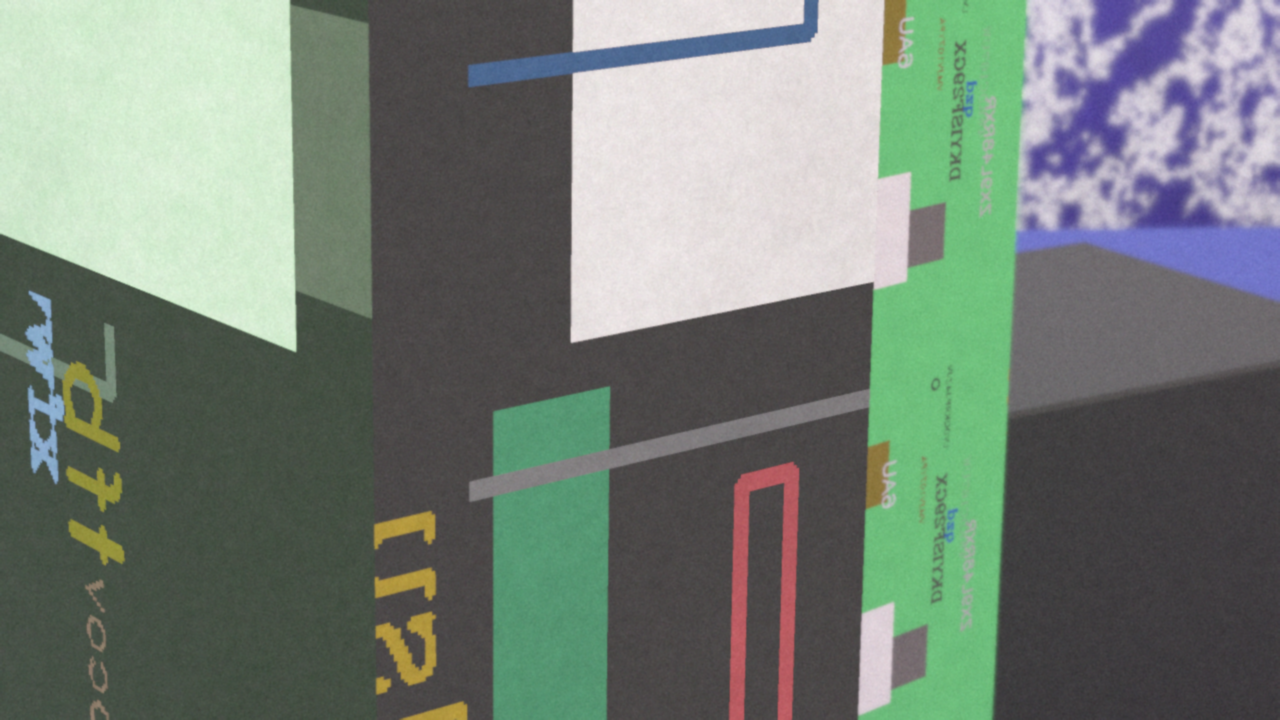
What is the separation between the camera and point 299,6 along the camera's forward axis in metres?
0.234

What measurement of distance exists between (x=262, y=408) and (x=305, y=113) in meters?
0.028

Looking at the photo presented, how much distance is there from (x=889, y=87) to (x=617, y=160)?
0.118m

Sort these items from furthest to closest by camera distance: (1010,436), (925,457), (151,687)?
(1010,436)
(925,457)
(151,687)

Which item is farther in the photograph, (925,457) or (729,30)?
(925,457)

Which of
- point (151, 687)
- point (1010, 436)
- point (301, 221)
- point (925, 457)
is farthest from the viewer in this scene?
point (1010, 436)

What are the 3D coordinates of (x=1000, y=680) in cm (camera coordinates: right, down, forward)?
(5.5, 4.9, 44.9)

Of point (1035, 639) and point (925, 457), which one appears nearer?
point (925, 457)

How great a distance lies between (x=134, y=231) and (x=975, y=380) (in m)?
0.151

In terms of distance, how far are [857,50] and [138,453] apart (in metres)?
0.075

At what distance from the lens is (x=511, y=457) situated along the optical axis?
0.807 ft

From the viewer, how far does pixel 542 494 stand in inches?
9.81

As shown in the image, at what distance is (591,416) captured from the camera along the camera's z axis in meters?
0.251

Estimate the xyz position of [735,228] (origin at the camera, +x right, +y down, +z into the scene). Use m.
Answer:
(0.008, -0.011, 0.256)

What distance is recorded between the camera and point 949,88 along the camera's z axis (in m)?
0.367

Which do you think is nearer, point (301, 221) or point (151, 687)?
point (301, 221)

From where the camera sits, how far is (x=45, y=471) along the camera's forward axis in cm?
28.3

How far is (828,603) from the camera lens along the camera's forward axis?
0.274 meters

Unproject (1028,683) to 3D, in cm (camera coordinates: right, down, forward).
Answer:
(6.0, 5.0, 45.3)

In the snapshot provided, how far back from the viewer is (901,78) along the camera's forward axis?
1.180ft

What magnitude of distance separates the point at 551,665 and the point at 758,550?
0.024 metres

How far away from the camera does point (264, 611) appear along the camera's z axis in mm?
255

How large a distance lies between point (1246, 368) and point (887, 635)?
0.361ft
